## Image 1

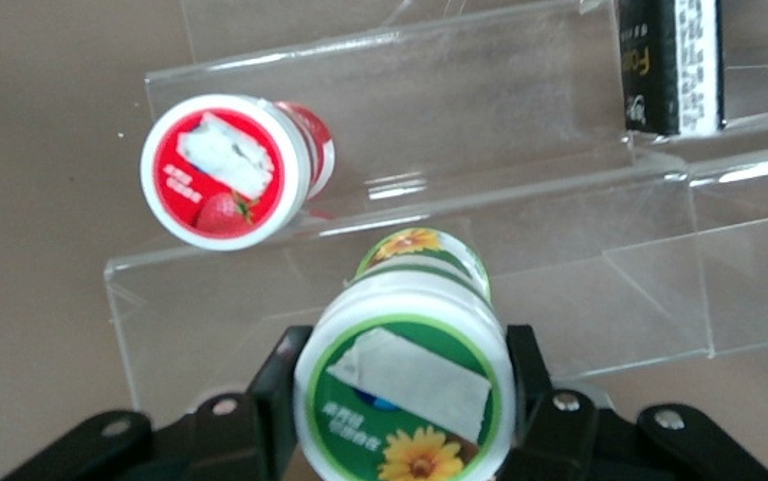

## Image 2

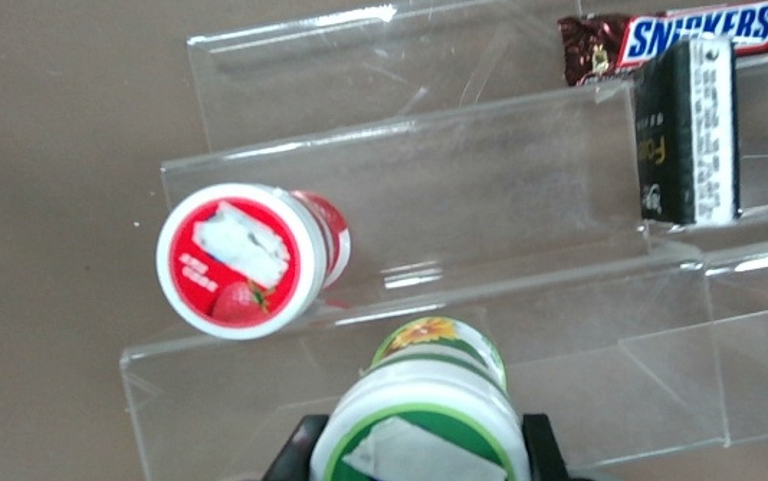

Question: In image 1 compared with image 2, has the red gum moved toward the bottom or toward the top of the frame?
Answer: toward the top

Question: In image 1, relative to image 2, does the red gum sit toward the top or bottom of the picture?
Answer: top

